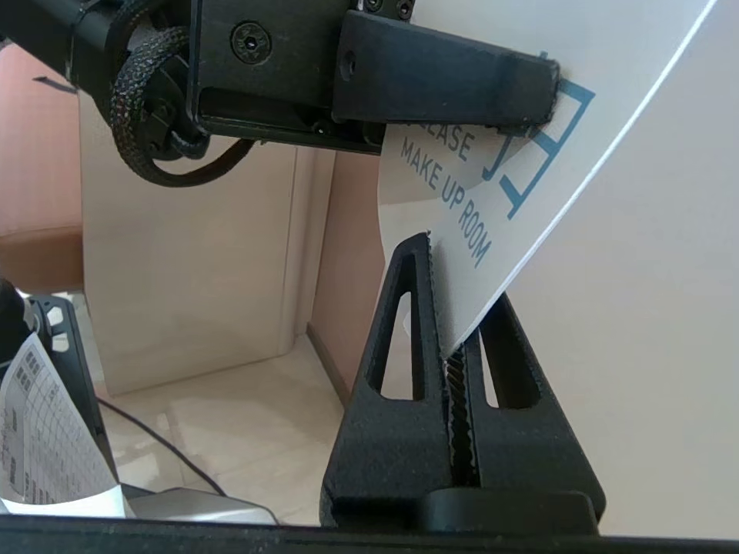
Farther one, the surface at column 610, row 433 or the surface at column 97, row 139?
[a] the surface at column 610, row 433
[b] the surface at column 97, row 139
b
Is the surface at column 18, row 223 or is the surface at column 551, row 299 the farther one from the camera?
[a] the surface at column 551, row 299
[b] the surface at column 18, row 223
b
Give me the depth of the surface at column 152, row 476.
[a] 98.6 centimetres
[b] 216.5 centimetres
a
Can you tell how far the surface at column 379, row 36 is from the camera?
[a] 7.7 centimetres
[b] 4.2 centimetres
[c] 14.1 centimetres
[d] 2.3 centimetres
c
